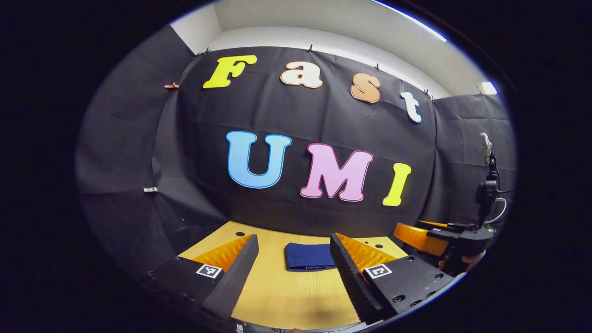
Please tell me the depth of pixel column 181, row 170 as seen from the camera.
approximately 725mm
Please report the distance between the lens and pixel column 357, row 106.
approximately 794mm
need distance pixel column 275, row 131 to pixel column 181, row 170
approximately 652mm
